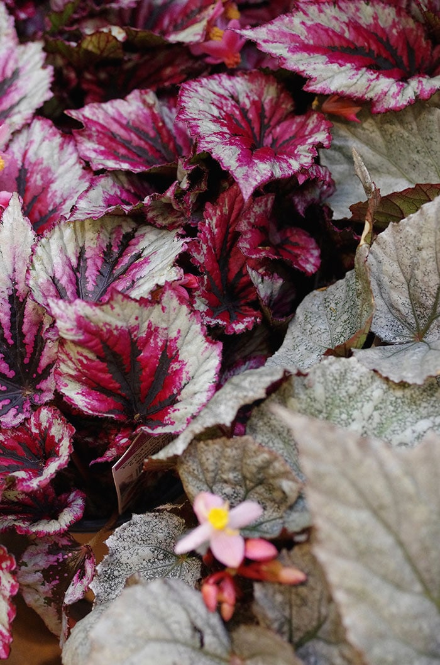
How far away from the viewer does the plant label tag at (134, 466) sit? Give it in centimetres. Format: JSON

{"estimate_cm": 54.7}

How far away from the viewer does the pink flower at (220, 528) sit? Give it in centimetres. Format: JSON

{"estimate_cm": 43.3}

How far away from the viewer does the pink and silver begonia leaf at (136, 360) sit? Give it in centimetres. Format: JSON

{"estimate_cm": 52.8}

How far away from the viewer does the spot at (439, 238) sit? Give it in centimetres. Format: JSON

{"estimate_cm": 52.7}

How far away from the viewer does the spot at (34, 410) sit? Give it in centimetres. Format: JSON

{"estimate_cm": 55.8}

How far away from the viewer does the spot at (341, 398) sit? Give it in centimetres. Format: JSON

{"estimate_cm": 49.2}

